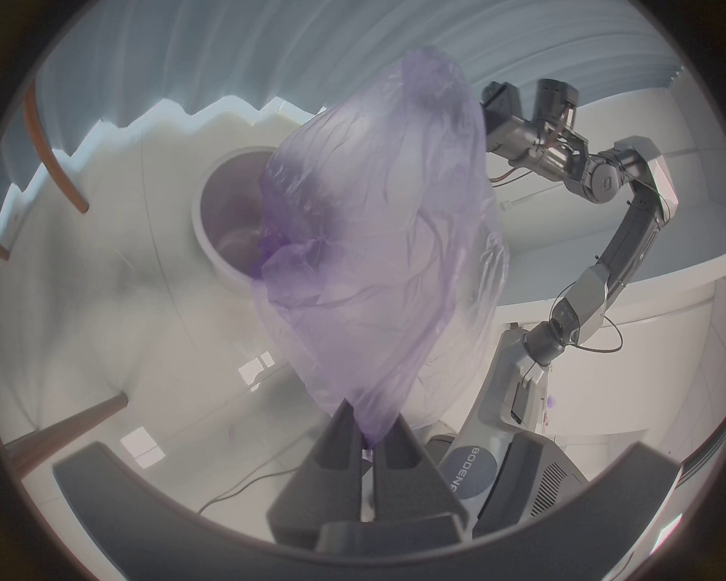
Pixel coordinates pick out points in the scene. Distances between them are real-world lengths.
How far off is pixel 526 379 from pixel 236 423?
0.60 m

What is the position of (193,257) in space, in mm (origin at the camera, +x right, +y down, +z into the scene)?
(-355, -70, 327)

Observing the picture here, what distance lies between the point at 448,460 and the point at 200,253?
0.56m

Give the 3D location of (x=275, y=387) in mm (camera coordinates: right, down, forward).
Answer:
(-197, 217, 391)

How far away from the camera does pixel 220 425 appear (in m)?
0.29

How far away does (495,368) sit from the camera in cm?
32.2

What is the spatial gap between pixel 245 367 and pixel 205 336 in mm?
106

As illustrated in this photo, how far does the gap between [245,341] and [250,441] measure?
0.23m

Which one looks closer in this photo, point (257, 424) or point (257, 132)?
point (257, 424)

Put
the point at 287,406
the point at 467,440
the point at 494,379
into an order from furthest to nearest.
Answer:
the point at 287,406
the point at 494,379
the point at 467,440

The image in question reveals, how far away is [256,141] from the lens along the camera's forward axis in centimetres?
44.9

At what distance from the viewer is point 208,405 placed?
0.29 m

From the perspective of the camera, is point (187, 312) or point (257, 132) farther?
point (257, 132)

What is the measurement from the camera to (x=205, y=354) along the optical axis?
312 mm

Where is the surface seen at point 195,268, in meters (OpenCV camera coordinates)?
(-0.348, -0.047, 0.327)

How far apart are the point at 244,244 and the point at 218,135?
14.26 inches

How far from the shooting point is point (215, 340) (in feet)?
1.09

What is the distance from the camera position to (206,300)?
0.33 metres

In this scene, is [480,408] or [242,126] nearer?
[480,408]

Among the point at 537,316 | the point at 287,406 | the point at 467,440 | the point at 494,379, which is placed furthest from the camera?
the point at 537,316

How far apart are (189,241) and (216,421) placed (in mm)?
379

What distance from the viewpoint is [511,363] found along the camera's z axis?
0.33 m

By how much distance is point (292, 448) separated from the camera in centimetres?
37.8
